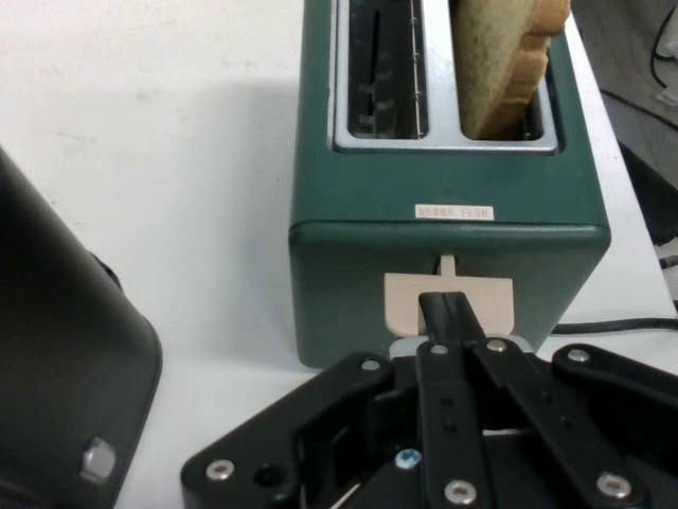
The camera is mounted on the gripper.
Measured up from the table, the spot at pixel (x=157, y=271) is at 0.000 meters.
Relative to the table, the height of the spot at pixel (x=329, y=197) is 0.158 meters.
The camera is 0.362 meters above the table.
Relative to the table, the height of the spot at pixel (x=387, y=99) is 0.085 meters.
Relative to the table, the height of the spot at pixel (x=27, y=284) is 0.148 meters.
